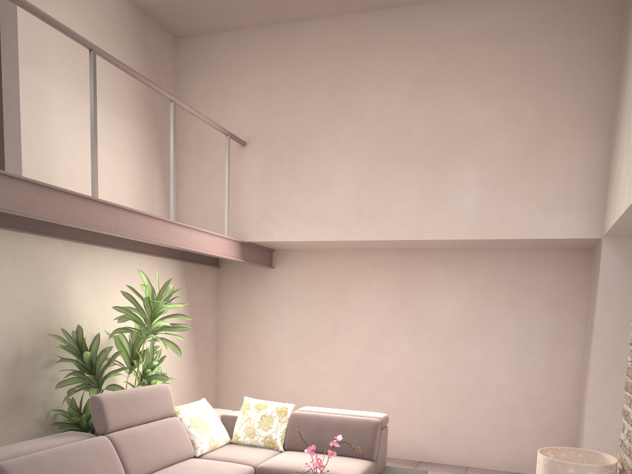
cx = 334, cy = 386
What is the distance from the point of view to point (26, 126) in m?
4.12

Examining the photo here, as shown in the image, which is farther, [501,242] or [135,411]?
[501,242]

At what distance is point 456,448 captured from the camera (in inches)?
232

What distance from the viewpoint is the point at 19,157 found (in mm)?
4106

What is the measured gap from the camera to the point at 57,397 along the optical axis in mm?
4459

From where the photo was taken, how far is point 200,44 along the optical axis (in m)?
5.62

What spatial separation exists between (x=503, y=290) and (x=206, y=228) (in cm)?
310

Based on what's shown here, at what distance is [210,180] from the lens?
5738mm

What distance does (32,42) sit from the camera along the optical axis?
13.5 feet

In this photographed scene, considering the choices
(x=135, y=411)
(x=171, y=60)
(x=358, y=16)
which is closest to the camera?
(x=135, y=411)

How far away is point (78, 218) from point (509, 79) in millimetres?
3655

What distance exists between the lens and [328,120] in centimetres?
528

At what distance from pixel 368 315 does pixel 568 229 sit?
2.17m

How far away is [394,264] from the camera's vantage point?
5.90 metres

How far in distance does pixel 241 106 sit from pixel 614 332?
4089 millimetres

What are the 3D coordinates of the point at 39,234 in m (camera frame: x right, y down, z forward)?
(-2.18, -1.12, 4.13)

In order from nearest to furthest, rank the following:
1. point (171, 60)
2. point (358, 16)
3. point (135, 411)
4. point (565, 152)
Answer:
point (135, 411) < point (565, 152) < point (358, 16) < point (171, 60)

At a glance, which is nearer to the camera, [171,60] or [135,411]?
[135,411]

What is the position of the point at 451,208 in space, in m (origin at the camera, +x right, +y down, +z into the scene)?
(1.04, -1.59, 5.00)

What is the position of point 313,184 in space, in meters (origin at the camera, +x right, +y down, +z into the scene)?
(-0.21, -1.94, 5.39)

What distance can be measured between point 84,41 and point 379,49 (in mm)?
2648

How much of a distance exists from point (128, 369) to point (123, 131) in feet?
7.15

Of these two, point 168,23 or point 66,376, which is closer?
point 66,376
